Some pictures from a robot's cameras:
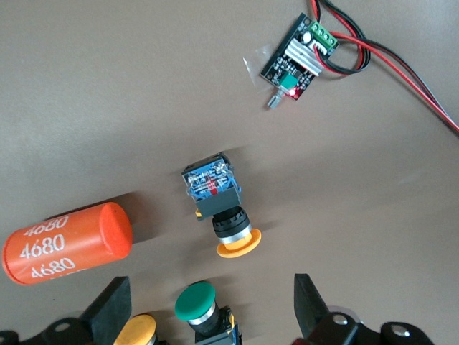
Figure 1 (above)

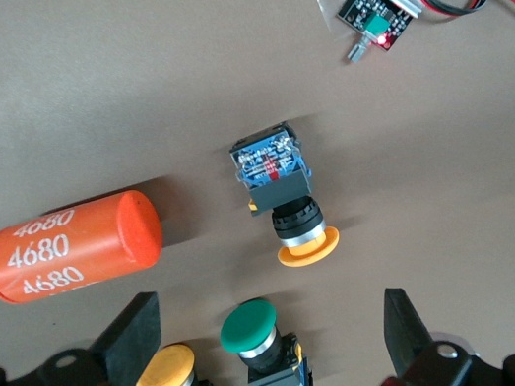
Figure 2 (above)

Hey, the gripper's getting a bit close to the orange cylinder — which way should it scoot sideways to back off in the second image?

right

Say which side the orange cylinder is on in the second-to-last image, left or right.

left

